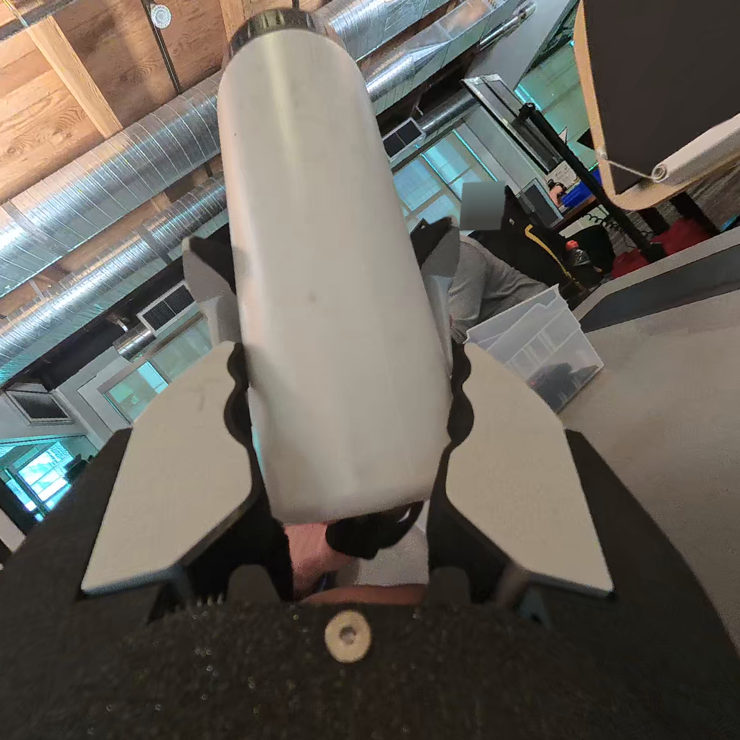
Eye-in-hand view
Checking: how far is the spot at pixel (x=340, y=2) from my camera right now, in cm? 292.7 cm
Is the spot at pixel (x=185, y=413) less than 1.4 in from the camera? no
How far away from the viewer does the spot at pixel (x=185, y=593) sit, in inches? 2.4 in
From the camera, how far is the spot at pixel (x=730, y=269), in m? 0.414 m
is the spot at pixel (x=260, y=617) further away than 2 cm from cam yes
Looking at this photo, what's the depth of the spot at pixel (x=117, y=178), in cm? 248.6 cm
